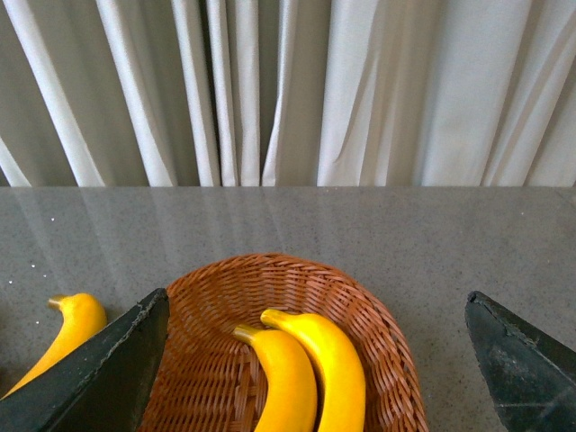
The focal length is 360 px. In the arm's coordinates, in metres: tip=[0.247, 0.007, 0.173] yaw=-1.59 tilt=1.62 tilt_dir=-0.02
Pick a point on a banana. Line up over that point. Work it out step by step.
Banana: at (289, 411)
Where the gripper would land: below the picture
Offset right in the picture ≈ -0.013 m
Offset up in the picture ≈ 0.085 m
Picture right, in the arm's axes = (cos(yaw), sin(yaw)) = (cos(-1.59), sin(-1.59)) = (-0.019, -1.000)
Picture up, in the arm's axes = (-sin(yaw), cos(yaw)) = (1.000, -0.019)
Move = offset right × picture right + offset up × picture up = -0.013 × (-0.019, -1.000) + 0.085 × (1.000, -0.019) = (0.085, 0.011) m
Goal = tip + move = (0.247, 0.007) + (0.085, 0.011) = (0.332, 0.018) m
Length of the move = √(0.085² + 0.011²) = 0.086 m
Lined up before the move (within 0.02 m)? 0.086 ≥ 0.02, so no
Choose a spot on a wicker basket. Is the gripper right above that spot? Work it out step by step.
Wicker basket: at (211, 380)
Where the gripper would land: below the picture
Offset right in the picture ≈ -0.085 m
Offset up in the picture ≈ 0.144 m
Picture right, in the arm's axes = (cos(yaw), sin(yaw)) = (cos(-1.59), sin(-1.59)) = (-0.019, -1.000)
Picture up, in the arm's axes = (-sin(yaw), cos(yaw)) = (1.000, -0.019)
Move = offset right × picture right + offset up × picture up = -0.085 × (-0.019, -1.000) + 0.144 × (1.000, -0.019) = (0.146, 0.082) m
Goal = tip + move = (0.247, 0.007) + (0.146, 0.082) = (0.393, 0.089) m
Length of the move = √(0.146² + 0.082²) = 0.167 m
Lined up (within 0.02 m)? 0.167 ≥ 0.02, so no
